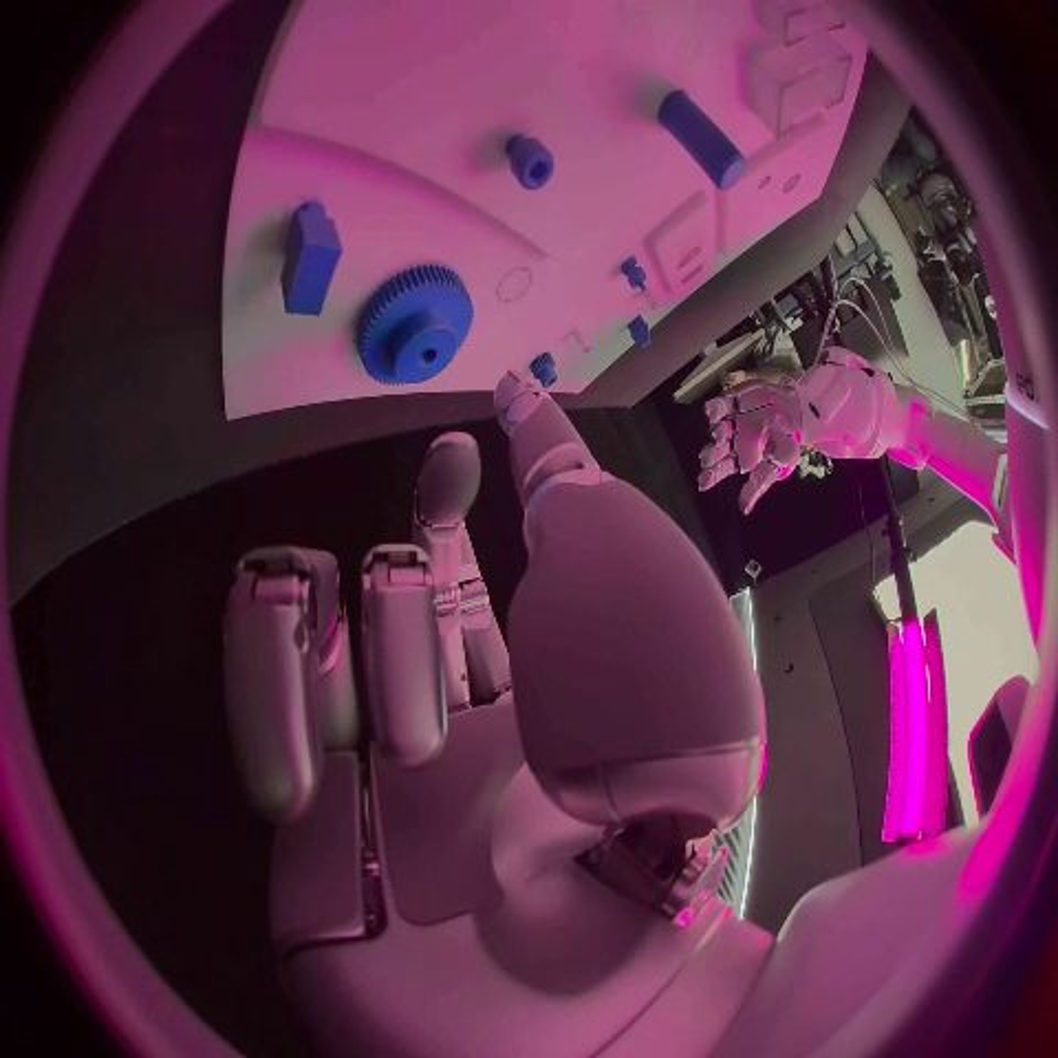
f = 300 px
The true width of the gear is 0.057 m.
In the real scene, the gear and the blue block are separated by 0.063 m, point to point.
The blue block is at a depth of 0.056 m.
